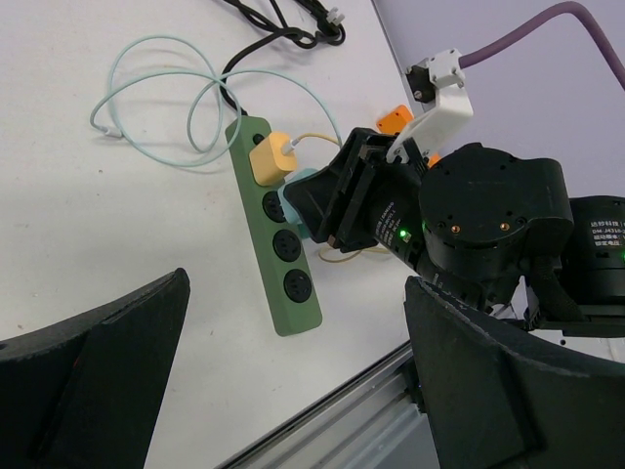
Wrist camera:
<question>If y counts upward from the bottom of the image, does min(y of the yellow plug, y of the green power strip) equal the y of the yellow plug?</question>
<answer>No.</answer>
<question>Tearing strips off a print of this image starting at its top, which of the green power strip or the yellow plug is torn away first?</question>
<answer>The yellow plug.</answer>
